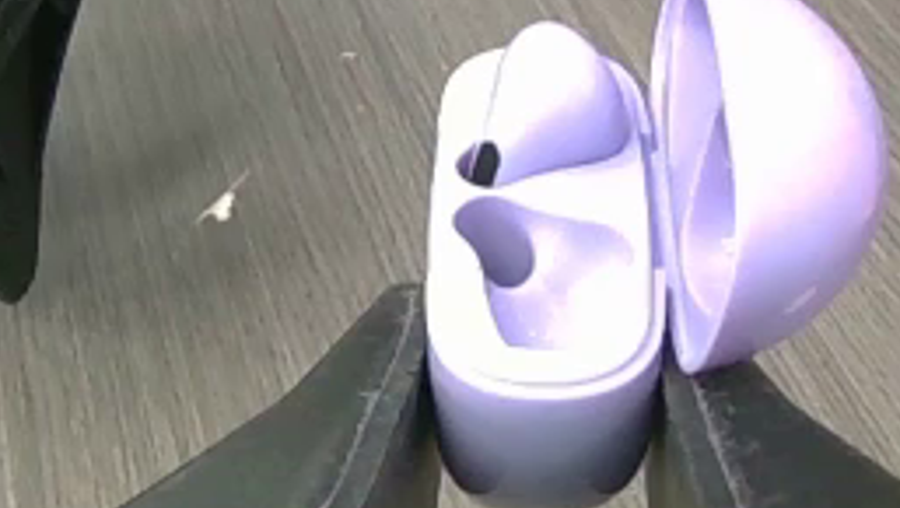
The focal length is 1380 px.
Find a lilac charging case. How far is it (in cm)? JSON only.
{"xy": [726, 225], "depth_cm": 11.6}
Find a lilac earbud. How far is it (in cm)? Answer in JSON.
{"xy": [555, 103], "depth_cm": 13.0}
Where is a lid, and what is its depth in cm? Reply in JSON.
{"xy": [765, 106], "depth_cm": 11.1}
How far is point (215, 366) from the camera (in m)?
0.37
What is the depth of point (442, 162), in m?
0.13
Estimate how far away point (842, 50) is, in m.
0.12
